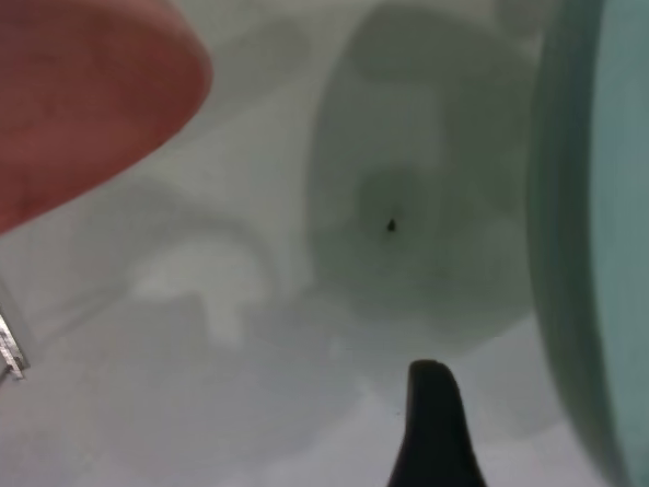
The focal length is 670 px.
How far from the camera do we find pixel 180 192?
0.246 metres

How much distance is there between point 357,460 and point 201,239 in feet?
0.357

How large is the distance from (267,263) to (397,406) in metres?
0.082

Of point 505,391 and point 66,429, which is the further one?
point 505,391

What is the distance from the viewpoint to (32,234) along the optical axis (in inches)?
8.86

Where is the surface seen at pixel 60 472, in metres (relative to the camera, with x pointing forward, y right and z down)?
(0.226, -0.088, 0.077)

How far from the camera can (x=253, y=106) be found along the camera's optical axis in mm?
258

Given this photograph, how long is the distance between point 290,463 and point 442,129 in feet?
0.502

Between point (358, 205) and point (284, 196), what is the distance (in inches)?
1.28

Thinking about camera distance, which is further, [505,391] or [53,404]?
[505,391]

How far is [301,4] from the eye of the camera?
0.878 feet

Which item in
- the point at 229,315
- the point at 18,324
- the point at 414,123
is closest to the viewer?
the point at 18,324

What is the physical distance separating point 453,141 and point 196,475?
0.173 meters

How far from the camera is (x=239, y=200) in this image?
0.835ft

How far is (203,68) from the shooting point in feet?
0.820

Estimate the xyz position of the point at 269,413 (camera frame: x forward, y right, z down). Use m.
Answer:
(0.256, -0.021, 0.065)

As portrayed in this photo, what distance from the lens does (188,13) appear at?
0.819ft

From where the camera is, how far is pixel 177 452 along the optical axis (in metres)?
0.241

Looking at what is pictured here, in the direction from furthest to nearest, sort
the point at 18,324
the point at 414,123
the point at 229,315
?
1. the point at 414,123
2. the point at 229,315
3. the point at 18,324

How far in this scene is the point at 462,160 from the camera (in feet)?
0.972

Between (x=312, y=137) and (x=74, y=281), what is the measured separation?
104 millimetres

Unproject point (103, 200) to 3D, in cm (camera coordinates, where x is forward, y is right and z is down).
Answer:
(23.5, -7.7, -1.5)
